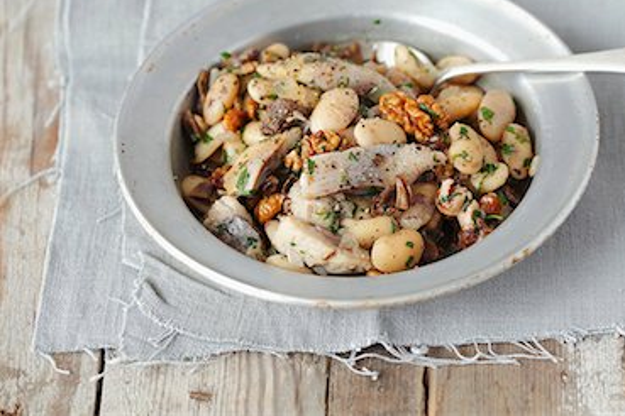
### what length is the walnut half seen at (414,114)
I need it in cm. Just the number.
3.2

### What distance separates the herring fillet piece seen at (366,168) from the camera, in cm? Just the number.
78.5

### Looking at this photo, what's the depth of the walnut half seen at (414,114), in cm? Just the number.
80.3

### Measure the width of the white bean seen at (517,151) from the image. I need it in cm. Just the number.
1.4

